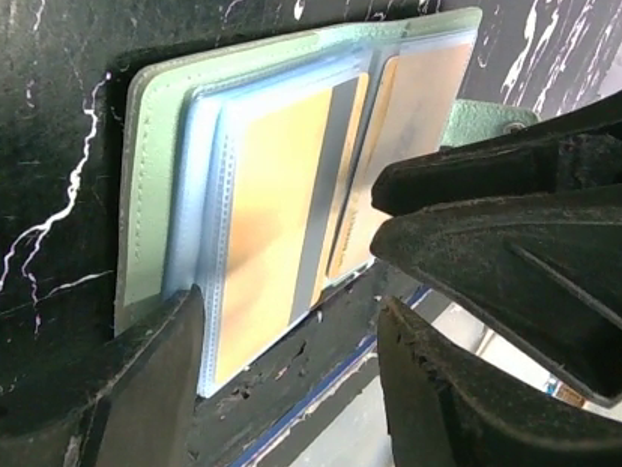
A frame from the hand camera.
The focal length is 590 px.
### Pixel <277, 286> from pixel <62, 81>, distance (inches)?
4 inches

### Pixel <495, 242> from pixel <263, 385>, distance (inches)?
5 inches

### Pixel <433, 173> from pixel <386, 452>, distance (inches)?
22 inches

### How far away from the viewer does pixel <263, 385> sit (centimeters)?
25 centimeters

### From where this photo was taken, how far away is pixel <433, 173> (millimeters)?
178 millimeters

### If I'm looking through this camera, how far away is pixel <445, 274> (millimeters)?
166 millimeters

